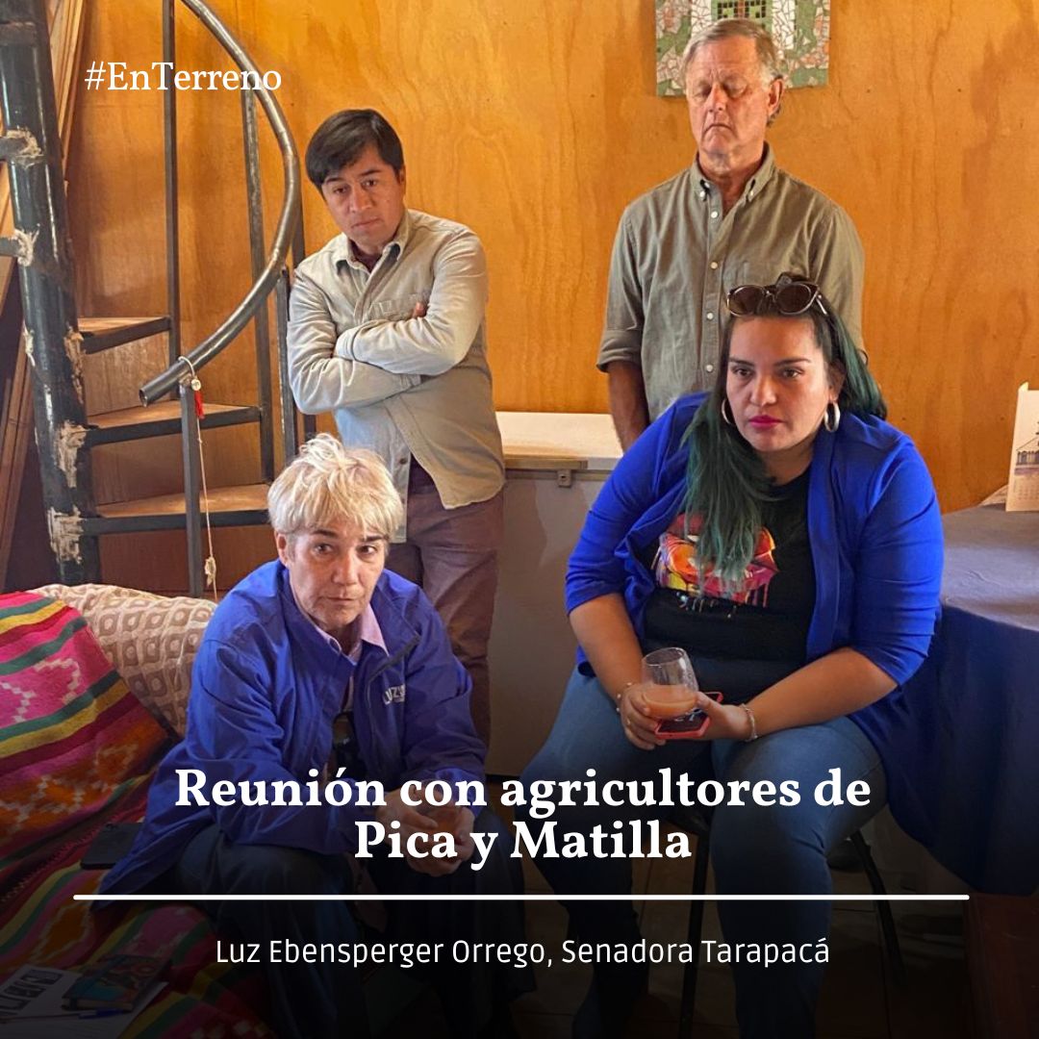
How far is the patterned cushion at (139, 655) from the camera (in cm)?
176.4
